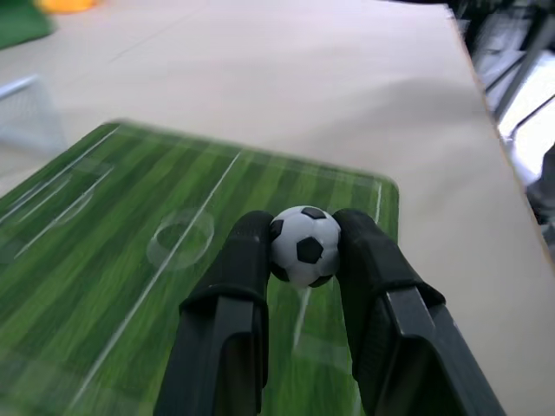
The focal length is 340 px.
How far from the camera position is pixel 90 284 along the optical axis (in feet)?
0.586

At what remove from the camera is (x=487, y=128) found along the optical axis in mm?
307

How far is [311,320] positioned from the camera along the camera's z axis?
6.46 inches

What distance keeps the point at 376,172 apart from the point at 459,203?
0.060 meters

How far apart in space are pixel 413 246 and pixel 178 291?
5.32 inches

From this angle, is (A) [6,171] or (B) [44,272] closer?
(B) [44,272]

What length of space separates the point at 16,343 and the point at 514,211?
0.293m

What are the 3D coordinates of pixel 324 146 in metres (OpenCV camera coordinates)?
(0.039, -0.052, 0.280)

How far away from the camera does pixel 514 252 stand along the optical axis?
200mm

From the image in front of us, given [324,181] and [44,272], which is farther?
[324,181]

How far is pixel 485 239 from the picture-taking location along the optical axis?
20.7 centimetres

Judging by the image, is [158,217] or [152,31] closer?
[158,217]

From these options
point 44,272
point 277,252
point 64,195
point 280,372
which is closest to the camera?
point 277,252

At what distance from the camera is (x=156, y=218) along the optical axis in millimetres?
215

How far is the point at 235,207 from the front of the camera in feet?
0.734

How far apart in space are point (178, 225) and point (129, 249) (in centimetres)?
3.1

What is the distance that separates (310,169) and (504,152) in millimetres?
165

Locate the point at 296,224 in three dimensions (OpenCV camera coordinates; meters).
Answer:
(0.005, 0.004, 0.089)

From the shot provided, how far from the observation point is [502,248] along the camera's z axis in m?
0.202

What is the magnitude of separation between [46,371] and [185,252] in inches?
3.23

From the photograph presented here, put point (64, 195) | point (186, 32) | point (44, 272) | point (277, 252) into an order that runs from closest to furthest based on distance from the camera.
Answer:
point (277, 252)
point (44, 272)
point (64, 195)
point (186, 32)

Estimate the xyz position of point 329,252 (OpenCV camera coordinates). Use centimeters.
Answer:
(1.3, 1.1, 8.5)

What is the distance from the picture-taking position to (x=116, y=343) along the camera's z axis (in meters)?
0.155
